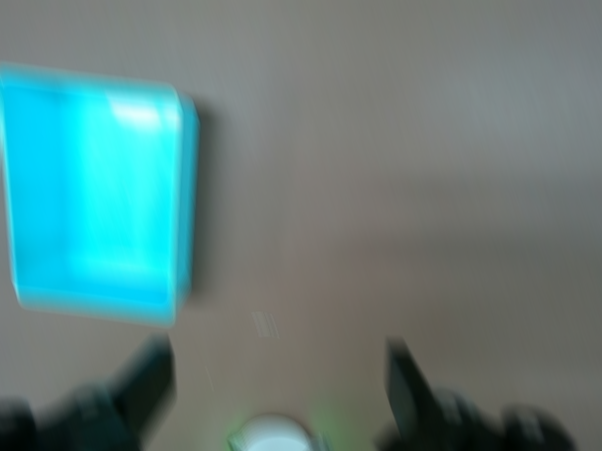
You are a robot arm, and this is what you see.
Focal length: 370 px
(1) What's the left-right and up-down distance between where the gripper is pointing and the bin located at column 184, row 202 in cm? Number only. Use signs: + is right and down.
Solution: (-17.2, -6.9)
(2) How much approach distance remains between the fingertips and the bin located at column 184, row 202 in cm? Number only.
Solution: 39.4
